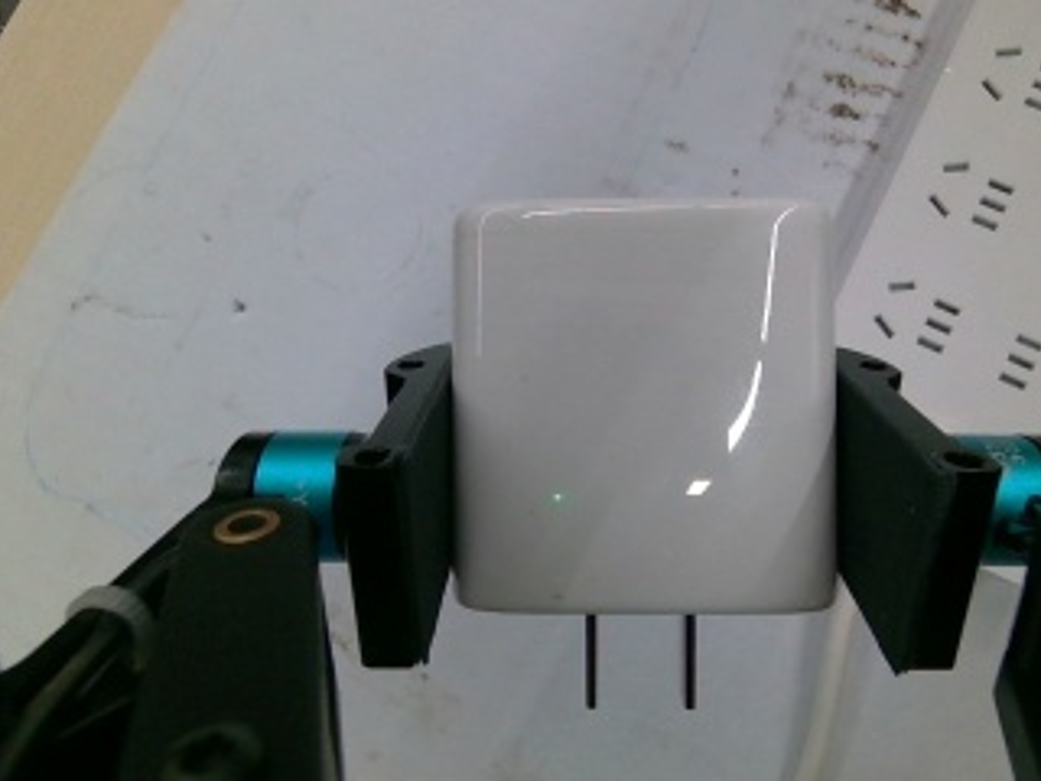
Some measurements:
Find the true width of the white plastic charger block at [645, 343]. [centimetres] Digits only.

4.7

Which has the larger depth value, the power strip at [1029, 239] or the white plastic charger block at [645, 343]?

power strip

